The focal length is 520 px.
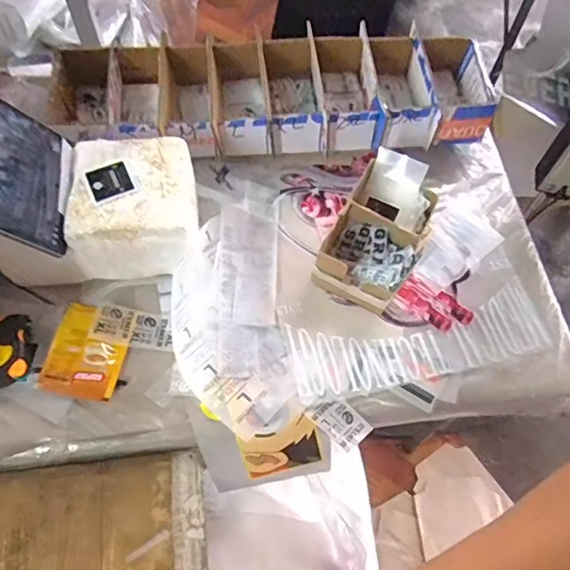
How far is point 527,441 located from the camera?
136.7cm

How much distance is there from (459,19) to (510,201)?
206.5 centimetres

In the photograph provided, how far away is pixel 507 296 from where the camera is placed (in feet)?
2.240

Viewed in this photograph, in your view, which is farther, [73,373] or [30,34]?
[30,34]

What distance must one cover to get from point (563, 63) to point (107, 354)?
1.282 meters

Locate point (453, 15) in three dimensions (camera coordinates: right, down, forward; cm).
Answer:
(78.3, -125.0, 240.3)

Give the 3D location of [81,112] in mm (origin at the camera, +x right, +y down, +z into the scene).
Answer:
(-307, -260, 780)

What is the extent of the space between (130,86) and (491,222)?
1.898 feet

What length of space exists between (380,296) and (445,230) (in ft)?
0.562

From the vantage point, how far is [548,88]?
127.5 cm

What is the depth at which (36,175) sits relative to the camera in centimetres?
58.2

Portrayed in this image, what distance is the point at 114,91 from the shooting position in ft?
2.481

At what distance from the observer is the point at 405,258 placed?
645 millimetres

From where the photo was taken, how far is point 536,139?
3.972 ft

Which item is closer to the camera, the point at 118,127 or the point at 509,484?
the point at 118,127

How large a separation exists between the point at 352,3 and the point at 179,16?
75.2 centimetres

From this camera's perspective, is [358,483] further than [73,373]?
Yes

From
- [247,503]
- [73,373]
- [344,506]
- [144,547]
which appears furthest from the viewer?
[344,506]

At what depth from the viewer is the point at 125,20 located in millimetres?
1518

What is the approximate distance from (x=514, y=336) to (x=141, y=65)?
0.667m

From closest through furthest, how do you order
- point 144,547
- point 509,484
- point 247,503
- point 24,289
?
1. point 144,547
2. point 24,289
3. point 247,503
4. point 509,484

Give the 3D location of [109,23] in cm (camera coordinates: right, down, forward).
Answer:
(-49.9, -74.3, 146.8)

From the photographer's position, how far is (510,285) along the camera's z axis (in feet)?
2.273
